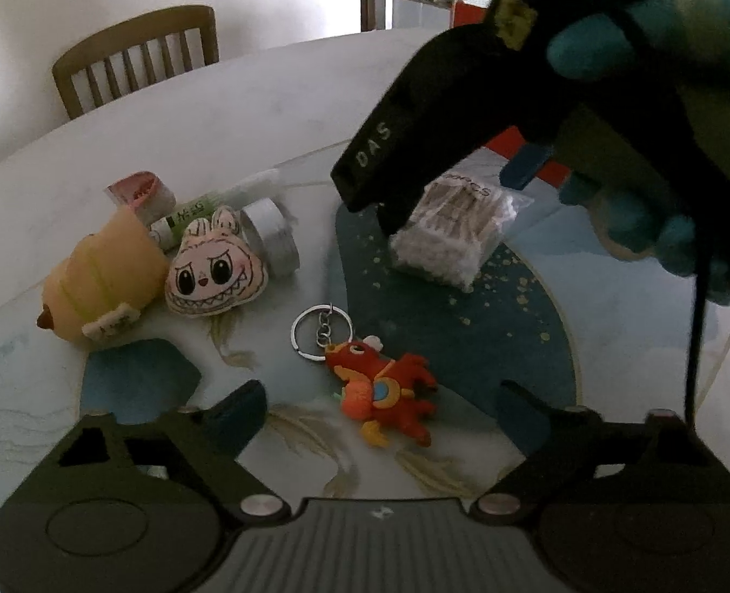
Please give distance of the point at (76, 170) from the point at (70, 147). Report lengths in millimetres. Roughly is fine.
70

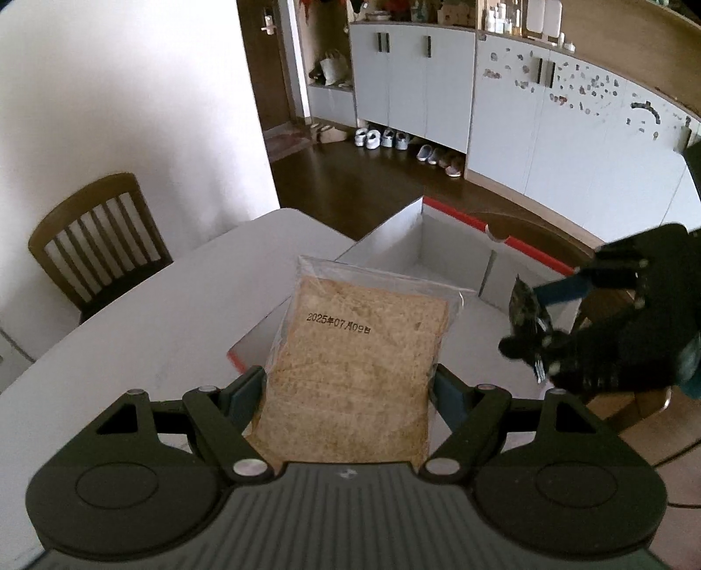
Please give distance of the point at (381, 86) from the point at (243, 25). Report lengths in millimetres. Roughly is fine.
1432

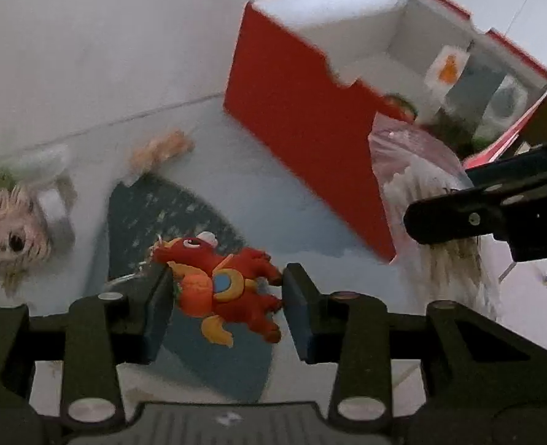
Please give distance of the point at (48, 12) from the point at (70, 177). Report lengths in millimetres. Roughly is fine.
264

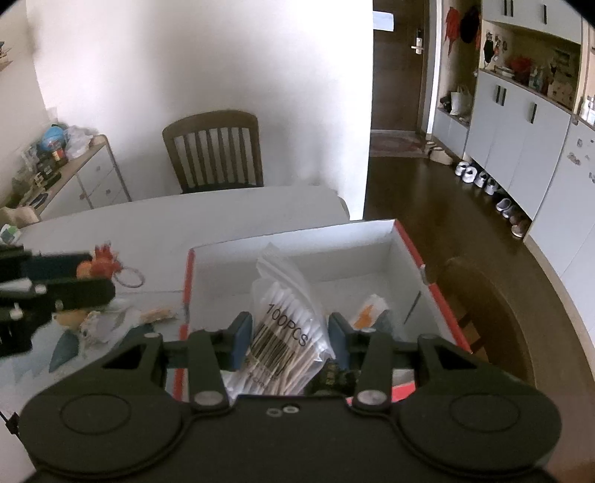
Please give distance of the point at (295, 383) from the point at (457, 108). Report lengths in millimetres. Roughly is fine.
2694

